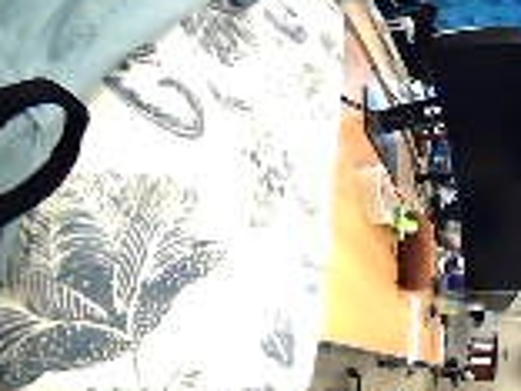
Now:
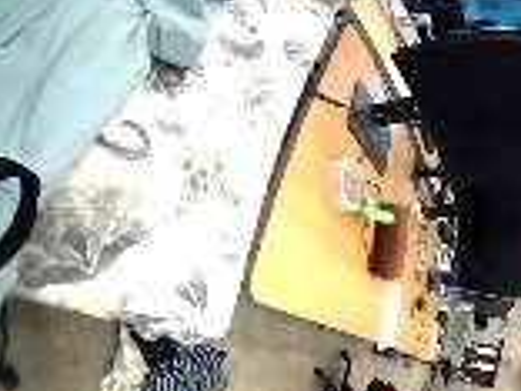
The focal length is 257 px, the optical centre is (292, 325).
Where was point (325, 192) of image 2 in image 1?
[359, 203]
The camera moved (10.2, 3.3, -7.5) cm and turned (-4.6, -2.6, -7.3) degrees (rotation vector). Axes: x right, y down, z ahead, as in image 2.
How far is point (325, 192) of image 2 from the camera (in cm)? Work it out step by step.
Match in image 1: (359, 203)
Lens distortion: too large to triangulate
Depth by eye ≈ 47.2 cm
